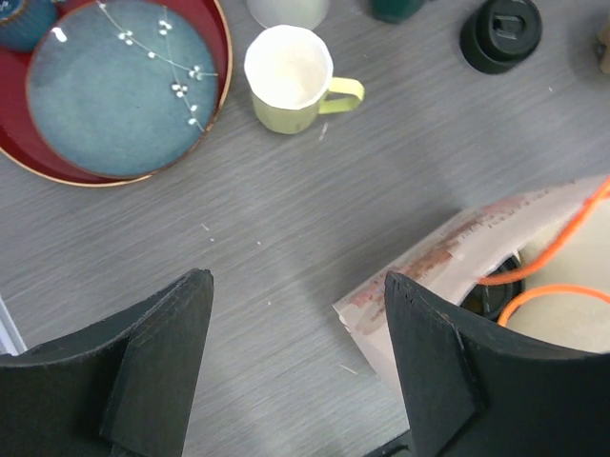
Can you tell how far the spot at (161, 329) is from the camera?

9.5 centimetres

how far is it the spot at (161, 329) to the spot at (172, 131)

38.3 centimetres

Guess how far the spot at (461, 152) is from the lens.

47.8 centimetres

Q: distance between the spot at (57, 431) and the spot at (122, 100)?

45.3 centimetres

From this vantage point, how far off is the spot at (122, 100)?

43.4 centimetres

